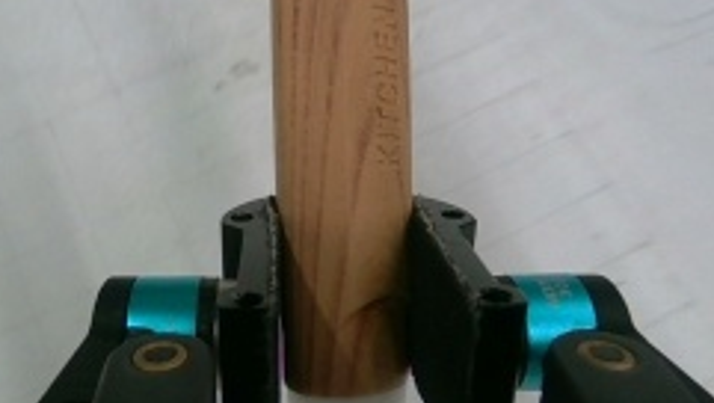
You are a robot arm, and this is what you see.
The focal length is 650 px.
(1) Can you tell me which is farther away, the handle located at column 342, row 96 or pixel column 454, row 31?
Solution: pixel column 454, row 31
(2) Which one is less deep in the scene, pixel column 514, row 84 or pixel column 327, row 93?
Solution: pixel column 327, row 93
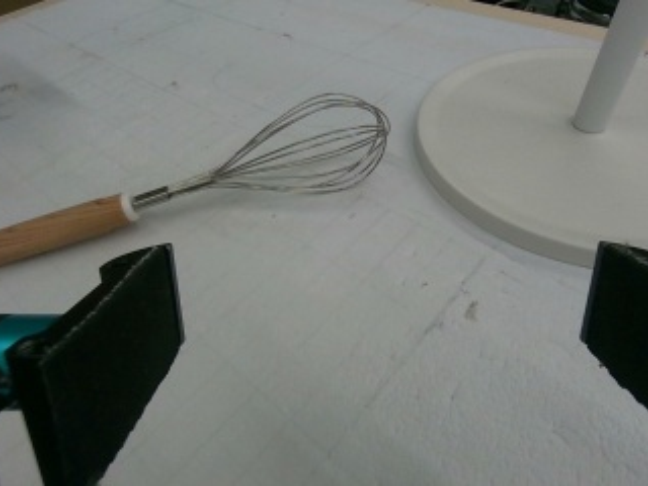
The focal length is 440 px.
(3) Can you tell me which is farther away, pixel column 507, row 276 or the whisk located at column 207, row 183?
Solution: the whisk located at column 207, row 183
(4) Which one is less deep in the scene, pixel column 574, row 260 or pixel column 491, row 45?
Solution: pixel column 574, row 260
